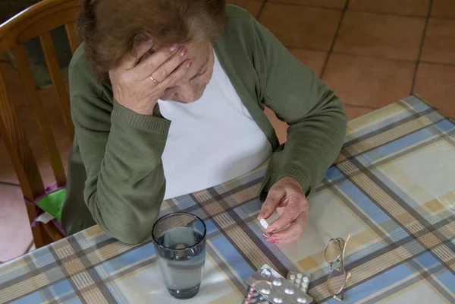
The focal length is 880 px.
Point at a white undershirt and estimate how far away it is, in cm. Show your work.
Pixel: (211, 139)
Edge pixels: (174, 197), (235, 92)
Size in the image = sqrt((235 - 174)^2 + (197 - 92)^2) = 121 px
True size: about 21.8 cm
Depth = focal length * true size / size in the image = 880 * 21.8 / 121 = 158.5 cm
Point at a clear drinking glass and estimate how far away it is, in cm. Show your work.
Pixel: (180, 252)
Edge pixels: (177, 212), (184, 298)
Size in the image = sqrt((184 - 177)^2 + (298 - 212)^2) = 86 px
True size: about 13.0 cm
Depth = focal length * true size / size in the image = 880 * 13.0 / 86 = 133.0 cm
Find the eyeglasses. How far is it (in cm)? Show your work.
Pixel: (337, 267)
Edge pixels: (337, 238), (337, 299)
Size in the image = 299 - 238 = 61 px
True size: about 9.6 cm
Depth = focal length * true size / size in the image = 880 * 9.6 / 61 = 138.5 cm
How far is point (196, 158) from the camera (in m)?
1.58
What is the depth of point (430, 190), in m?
1.50
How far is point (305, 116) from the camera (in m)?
1.65
